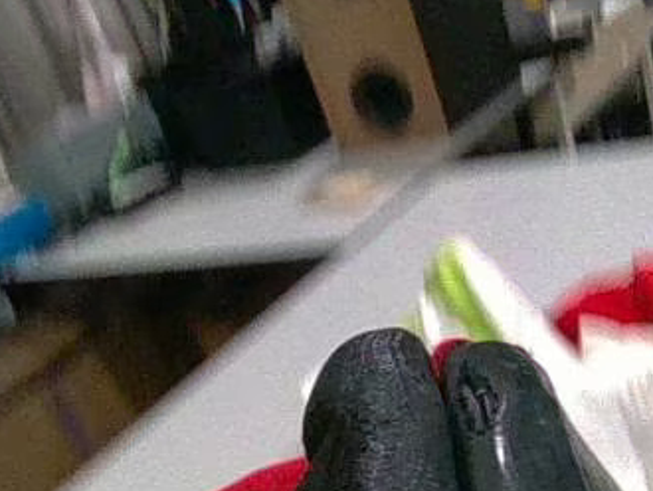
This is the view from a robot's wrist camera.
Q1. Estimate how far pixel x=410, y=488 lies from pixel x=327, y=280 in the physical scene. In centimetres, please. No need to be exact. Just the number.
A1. 83

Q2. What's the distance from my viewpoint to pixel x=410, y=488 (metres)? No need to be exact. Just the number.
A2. 0.06

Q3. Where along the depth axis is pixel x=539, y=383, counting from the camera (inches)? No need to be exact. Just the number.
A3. 3

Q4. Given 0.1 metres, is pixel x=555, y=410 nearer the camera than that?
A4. yes

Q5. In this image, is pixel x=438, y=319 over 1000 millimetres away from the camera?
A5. no

